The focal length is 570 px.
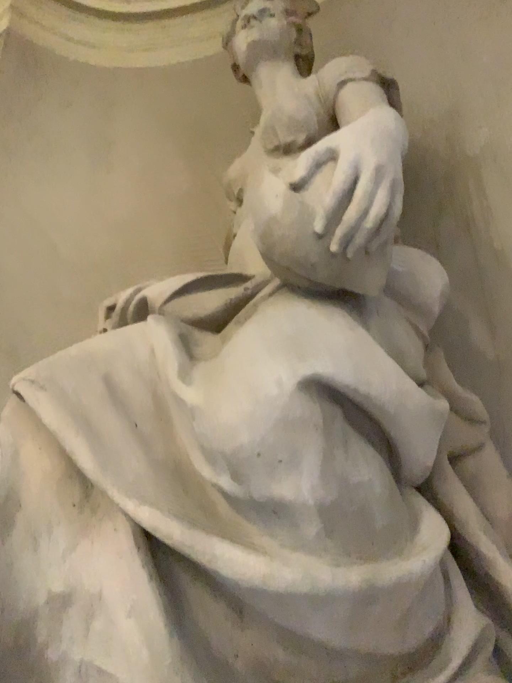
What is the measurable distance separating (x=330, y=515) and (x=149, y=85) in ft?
10.8

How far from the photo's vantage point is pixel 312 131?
2043mm

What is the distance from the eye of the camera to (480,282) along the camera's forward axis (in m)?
2.12

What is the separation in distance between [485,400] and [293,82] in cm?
141

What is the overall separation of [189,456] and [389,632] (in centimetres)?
57

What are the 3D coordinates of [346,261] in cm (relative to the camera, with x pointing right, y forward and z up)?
(20, 127, 17)

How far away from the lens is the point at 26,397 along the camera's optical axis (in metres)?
1.29

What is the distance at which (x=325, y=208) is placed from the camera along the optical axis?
3.92ft

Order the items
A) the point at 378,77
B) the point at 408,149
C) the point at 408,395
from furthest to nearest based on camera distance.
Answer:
1. the point at 408,149
2. the point at 378,77
3. the point at 408,395

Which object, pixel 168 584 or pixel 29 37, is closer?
pixel 168 584

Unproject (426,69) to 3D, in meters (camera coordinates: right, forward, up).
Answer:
(0.78, 2.62, 1.24)

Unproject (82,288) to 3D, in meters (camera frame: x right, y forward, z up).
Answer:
(-0.92, 3.02, 0.27)

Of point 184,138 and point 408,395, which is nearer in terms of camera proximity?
point 408,395

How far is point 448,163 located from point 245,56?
976 mm

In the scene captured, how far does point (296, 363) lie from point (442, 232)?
146cm

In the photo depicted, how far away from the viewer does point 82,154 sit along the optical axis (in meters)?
3.36

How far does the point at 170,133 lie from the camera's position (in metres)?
3.45

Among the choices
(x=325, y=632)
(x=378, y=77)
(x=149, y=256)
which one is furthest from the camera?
(x=149, y=256)

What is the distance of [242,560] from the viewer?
1104 mm

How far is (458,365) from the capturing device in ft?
6.97

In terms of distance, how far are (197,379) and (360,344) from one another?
0.37 metres

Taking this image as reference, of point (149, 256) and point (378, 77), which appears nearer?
point (378, 77)

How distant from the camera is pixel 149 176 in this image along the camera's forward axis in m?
3.33
